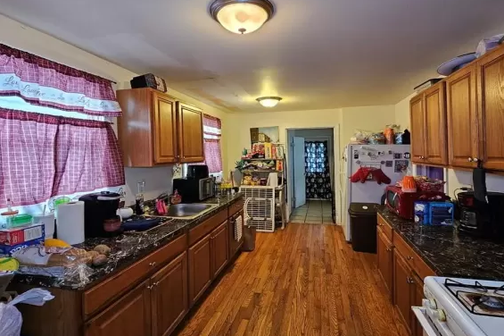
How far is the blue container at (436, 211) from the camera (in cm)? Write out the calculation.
Edge pixels: (413, 213), (453, 213)
Real span ≈ 31.6 cm
Span in pixels = 453 − 413 = 40 px
Focal length ≈ 290 px
Depth = focal length × real span ÷ span in pixels = 290 × 31.6 ÷ 40 = 229.1 cm
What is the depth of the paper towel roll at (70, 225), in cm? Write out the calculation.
Edge pixels: (70, 203), (70, 245)
Real span ≈ 26.7 cm
Span in pixels = 245 − 203 = 42 px
Depth = focal length × real span ÷ span in pixels = 290 × 26.7 ÷ 42 = 184.4 cm
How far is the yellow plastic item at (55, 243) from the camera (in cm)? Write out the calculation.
Edge pixels: (44, 244), (70, 245)
Real span ≈ 15.4 cm
Span in pixels = √((70 − 44)² + (245 − 244)²) = 26 px
Depth = focal length × real span ÷ span in pixels = 290 × 15.4 ÷ 26 = 171.8 cm
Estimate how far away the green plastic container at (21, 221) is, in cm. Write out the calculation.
Edge pixels: (7, 222), (32, 218)
Real span ≈ 15.3 cm
Span in pixels = √((32 − 7)² + (222 − 218)²) = 25 px
Depth = focal length × real span ÷ span in pixels = 290 × 15.3 ÷ 25 = 177.5 cm
